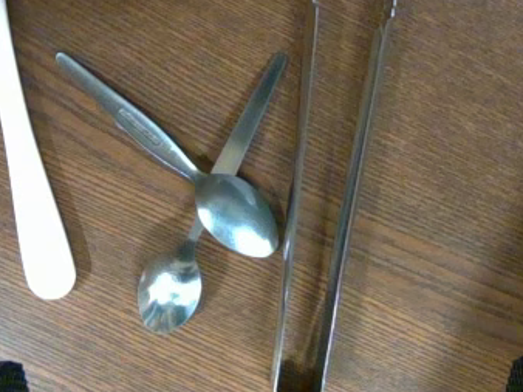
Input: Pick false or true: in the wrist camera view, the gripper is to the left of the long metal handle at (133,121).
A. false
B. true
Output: A. false
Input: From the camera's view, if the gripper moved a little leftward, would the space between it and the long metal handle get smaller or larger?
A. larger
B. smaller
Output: B. smaller
